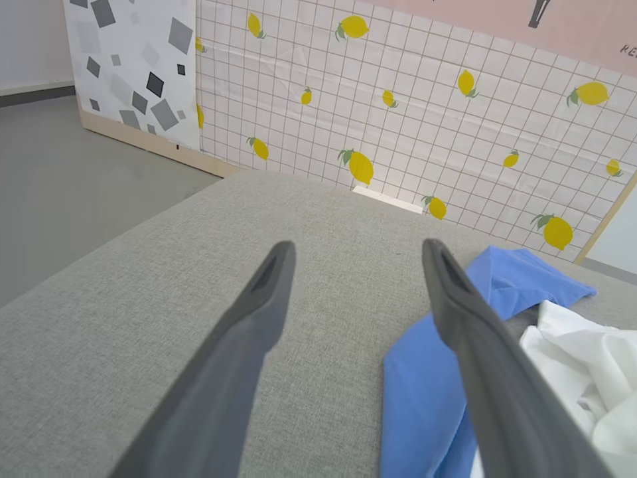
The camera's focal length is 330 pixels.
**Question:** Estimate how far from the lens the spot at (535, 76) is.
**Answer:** ~27 inches.

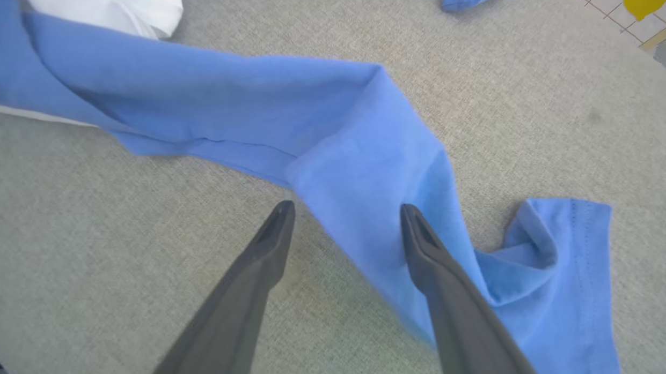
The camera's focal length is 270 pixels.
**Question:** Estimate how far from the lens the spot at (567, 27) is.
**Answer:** ~8 inches.

